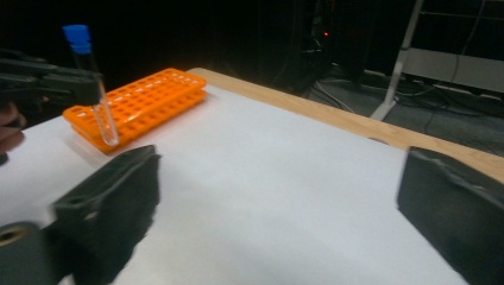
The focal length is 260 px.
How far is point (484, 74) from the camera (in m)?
1.305
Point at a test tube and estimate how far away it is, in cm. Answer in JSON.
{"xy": [76, 31], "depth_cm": 20.6}
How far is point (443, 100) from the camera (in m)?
1.716
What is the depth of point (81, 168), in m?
0.402
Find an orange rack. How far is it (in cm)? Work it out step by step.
Pixel: (155, 97)
Edge pixels: (80, 134), (205, 83)
Apparent size = √((205 - 80)² + (134 - 83)²) = 135 px
Physical size ≈ 24.1 cm
Distance from the camera = focal length · physical size / apparent size = 260 · 24.1 / 135 = 46.4 cm
